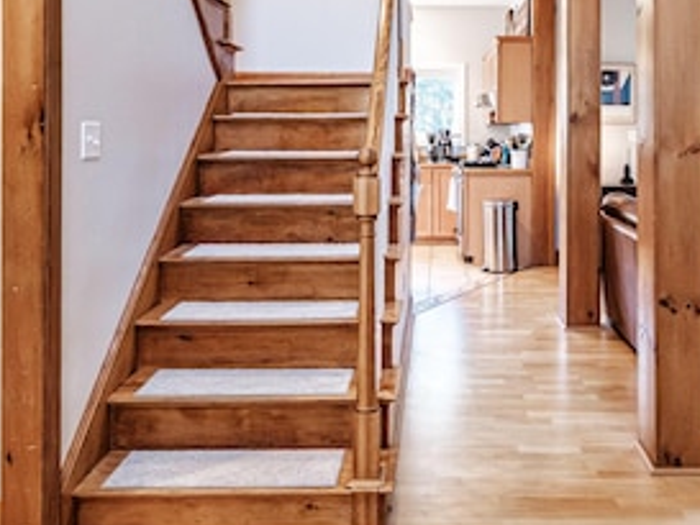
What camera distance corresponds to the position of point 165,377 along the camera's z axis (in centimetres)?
298

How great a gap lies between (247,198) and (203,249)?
0.38m

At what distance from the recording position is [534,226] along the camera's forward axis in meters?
7.10

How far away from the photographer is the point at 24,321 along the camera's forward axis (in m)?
2.39

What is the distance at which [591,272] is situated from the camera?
16.3 feet

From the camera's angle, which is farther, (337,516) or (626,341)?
(626,341)

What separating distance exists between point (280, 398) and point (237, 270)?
27.3 inches

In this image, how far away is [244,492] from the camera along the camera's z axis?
257 cm

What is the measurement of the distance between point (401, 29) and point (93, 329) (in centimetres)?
238

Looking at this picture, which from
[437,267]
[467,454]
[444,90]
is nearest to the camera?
[467,454]

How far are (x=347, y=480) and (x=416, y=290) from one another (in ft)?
12.6

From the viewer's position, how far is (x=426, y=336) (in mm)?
4927

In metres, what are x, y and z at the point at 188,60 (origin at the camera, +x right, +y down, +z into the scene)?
(-0.74, -0.94, 3.60)

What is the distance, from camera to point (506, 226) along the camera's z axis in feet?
22.6

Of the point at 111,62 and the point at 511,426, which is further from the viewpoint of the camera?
the point at 511,426

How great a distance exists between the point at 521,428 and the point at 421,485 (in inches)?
26.2

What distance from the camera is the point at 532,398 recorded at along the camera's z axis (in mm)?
3769

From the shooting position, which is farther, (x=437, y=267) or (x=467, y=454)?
(x=437, y=267)

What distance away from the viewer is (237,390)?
9.36 feet

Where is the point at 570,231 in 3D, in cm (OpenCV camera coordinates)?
(146, -20, 498)

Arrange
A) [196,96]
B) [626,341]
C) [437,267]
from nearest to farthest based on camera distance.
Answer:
[196,96], [626,341], [437,267]

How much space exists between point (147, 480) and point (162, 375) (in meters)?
0.45

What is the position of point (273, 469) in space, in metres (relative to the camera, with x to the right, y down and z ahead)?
(-0.23, 0.66, 2.67)
